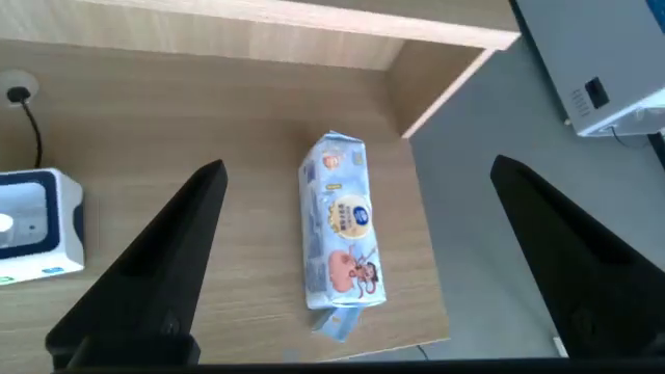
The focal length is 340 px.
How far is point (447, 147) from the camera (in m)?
1.533
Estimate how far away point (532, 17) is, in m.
1.862
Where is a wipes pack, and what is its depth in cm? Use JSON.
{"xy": [343, 264], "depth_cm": 39.4}
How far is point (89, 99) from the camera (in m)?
0.478
